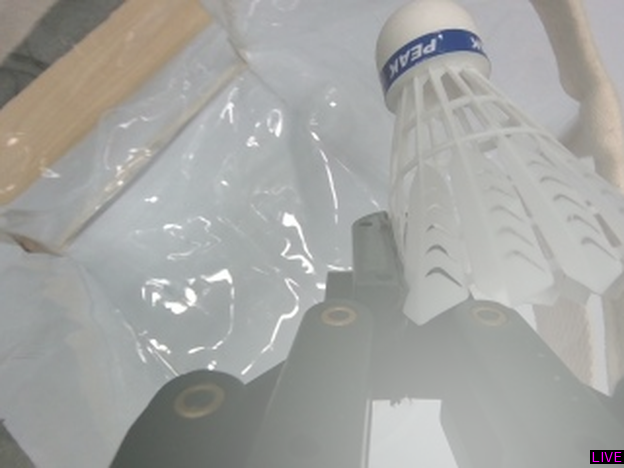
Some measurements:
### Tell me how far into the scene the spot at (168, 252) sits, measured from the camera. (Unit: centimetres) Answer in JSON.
{"result_cm": 31.1}

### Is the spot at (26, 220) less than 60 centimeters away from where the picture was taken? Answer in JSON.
{"result": true}

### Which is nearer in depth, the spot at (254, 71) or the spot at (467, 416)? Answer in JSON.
{"result": "spot at (467, 416)"}

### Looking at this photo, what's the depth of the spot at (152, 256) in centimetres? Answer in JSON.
{"result_cm": 31.2}

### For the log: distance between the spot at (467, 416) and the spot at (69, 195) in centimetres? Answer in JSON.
{"result_cm": 34.2}

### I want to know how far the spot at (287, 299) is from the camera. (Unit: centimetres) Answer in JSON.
{"result_cm": 29.1}

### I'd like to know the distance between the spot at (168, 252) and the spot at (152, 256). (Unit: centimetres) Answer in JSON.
{"result_cm": 1.2}

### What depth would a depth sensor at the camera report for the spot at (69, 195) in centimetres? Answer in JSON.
{"result_cm": 33.4}

